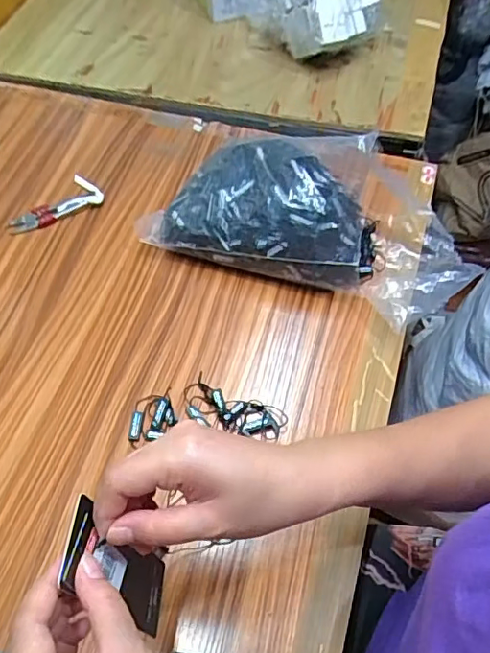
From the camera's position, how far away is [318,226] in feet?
1.765

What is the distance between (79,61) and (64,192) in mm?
261

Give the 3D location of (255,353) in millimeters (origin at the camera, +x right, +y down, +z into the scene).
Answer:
(10, 32, 522)

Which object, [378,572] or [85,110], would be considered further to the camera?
[85,110]

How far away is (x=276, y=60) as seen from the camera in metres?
0.821

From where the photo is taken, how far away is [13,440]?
46.0 centimetres

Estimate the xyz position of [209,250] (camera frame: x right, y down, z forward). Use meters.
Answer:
(-0.036, -0.068, 0.573)

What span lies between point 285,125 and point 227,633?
1.967 ft

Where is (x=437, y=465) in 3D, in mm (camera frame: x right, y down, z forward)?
(122, 91, 334)

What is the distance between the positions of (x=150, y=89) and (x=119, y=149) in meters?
0.115

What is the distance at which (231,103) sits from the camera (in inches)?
29.68

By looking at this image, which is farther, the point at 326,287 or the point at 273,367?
the point at 326,287

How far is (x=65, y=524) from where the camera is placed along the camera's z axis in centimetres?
41.8

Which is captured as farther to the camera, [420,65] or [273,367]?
[420,65]

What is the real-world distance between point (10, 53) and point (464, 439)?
2.588 ft

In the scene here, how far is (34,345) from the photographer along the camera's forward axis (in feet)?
1.728

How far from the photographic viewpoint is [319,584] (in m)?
0.388

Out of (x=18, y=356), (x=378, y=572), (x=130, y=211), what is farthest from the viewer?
(x=130, y=211)

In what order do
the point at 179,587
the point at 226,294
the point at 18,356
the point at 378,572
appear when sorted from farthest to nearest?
the point at 226,294 → the point at 18,356 → the point at 378,572 → the point at 179,587

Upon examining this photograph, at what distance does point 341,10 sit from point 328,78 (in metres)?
0.073

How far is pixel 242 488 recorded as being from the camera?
260 mm

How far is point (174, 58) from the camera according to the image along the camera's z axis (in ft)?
2.704

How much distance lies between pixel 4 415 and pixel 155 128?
424 mm
